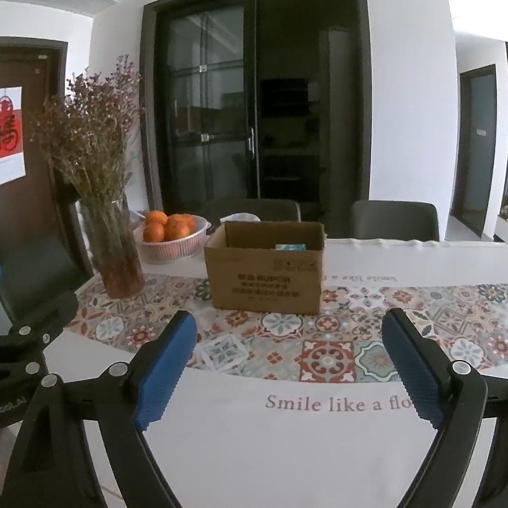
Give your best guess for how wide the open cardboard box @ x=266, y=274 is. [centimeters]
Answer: 23.2 cm.
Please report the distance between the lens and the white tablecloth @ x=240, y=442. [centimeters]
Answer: 29.0 cm.
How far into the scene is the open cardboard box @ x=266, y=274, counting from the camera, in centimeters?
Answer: 52.2 cm.
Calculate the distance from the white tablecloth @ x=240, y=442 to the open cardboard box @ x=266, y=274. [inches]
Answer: 12.3 in.
